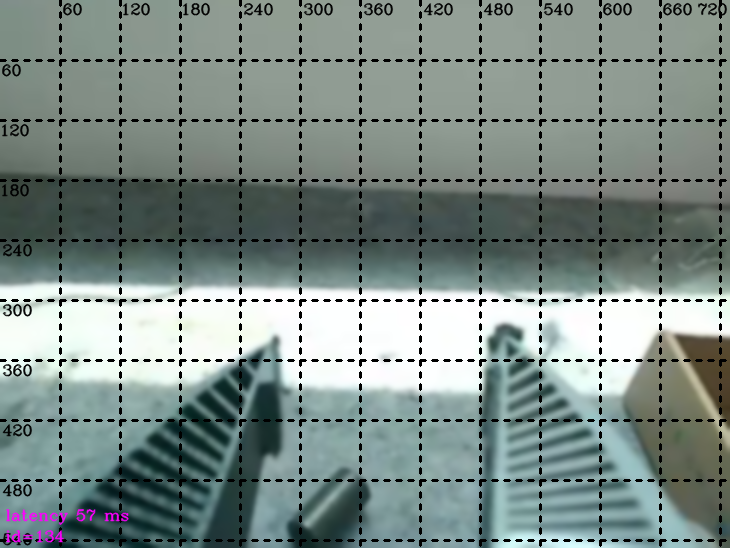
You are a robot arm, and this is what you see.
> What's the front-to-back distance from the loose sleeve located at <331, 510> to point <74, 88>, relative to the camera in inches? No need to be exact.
6in
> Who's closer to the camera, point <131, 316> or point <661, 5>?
Point <131, 316>
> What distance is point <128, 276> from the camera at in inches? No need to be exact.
15in
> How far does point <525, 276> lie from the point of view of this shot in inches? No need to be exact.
18in
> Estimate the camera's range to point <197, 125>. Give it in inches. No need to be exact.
18in
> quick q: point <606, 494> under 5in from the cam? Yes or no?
Yes
